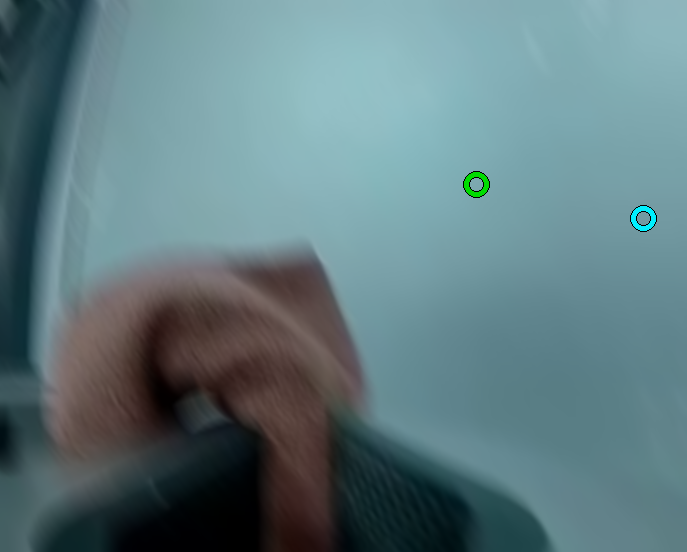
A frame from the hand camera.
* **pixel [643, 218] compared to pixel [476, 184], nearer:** Pixel [643, 218].
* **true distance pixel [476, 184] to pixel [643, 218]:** 118 mm.
